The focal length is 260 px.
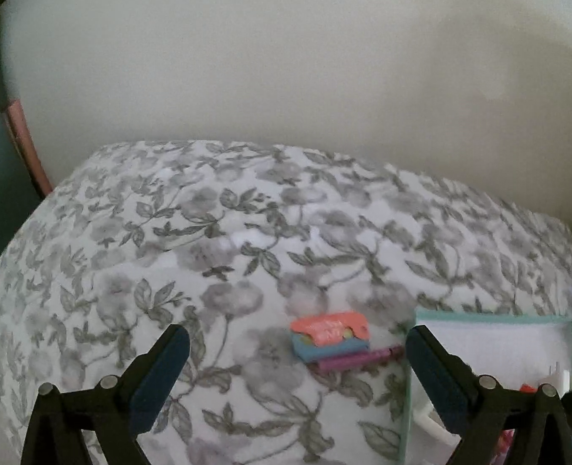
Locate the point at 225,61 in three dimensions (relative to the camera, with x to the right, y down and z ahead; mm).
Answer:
(-126, -352, 436)

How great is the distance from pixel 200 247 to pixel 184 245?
35 millimetres

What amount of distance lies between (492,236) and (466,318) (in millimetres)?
198

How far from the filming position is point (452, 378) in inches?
2.43

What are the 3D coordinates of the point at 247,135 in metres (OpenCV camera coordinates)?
(-0.085, -0.214, 0.541)

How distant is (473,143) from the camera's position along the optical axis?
1.268 feet

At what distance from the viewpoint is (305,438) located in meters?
0.168

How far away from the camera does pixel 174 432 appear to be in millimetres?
168

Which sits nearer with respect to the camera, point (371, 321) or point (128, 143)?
point (371, 321)

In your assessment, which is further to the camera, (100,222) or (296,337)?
(100,222)

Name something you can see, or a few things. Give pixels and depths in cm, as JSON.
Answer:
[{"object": "purple pen", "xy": [356, 358], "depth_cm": 20.2}, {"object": "tray", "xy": [495, 322], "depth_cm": 20.4}, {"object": "orange-and-blue toy", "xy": [331, 337], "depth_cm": 21.5}]

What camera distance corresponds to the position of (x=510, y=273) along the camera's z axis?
26.2 cm

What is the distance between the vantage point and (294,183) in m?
0.407

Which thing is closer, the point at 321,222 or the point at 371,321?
the point at 371,321

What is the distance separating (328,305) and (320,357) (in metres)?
0.064

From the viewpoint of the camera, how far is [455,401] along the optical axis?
0.183ft

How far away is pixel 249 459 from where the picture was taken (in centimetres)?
15.4

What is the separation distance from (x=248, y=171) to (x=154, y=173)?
8.10 inches
